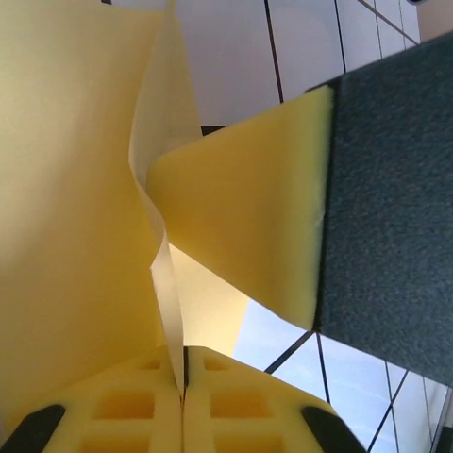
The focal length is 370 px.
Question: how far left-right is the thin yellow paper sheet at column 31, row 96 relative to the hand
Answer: Left by 3.7 centimeters.

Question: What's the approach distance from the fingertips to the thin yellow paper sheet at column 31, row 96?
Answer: 2.5 centimeters.

